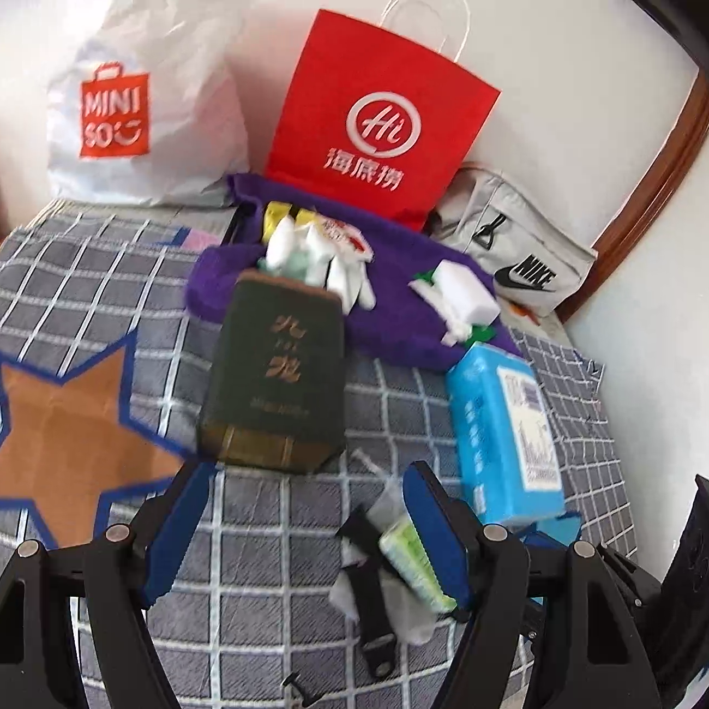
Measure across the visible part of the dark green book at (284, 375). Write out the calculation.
Real size ≈ 7.7 cm
Edge pixels: (212, 360), (344, 389)
Apparent size = sqrt((344 - 212)^2 + (389 - 360)^2) = 135 px
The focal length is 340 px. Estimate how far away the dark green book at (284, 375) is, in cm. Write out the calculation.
Depth = focal length * real size / apparent size = 340 * 7.7 / 135 = 19.4 cm
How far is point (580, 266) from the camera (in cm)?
43.0
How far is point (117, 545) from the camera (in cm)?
6.5
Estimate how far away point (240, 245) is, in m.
0.276
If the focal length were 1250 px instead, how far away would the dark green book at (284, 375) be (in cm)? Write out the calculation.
Depth = focal length * real size / apparent size = 1250 * 7.7 / 135 = 71.3 cm
